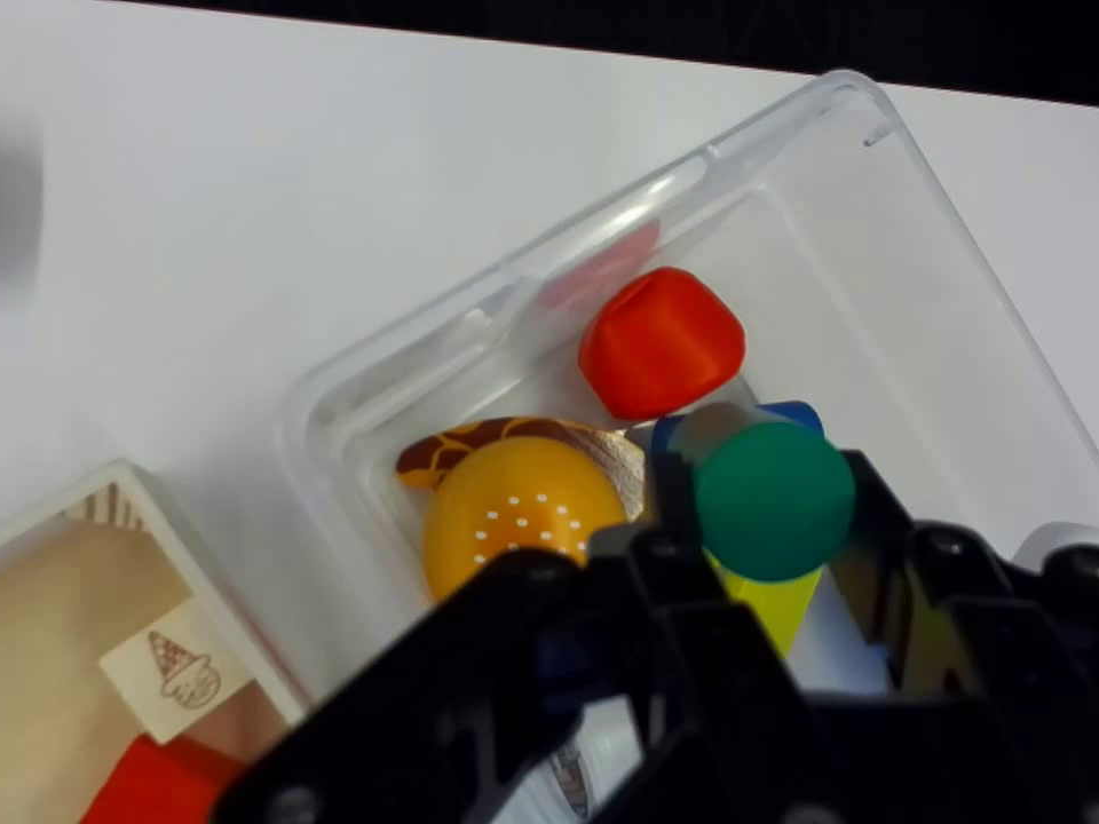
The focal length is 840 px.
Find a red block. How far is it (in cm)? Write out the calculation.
Position in the image: (661, 345)
Edges: (592, 388), (725, 303)
Apparent size = sqrt((725 - 592)**2 + (388 - 303)**2) = 158 px
Physical size ~ 5.7 cm
Depth = focal length * physical size / apparent size = 840 * 5.7 / 158 = 30.3 cm
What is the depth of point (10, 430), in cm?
25.8
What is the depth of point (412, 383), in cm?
22.8
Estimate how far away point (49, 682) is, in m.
0.25
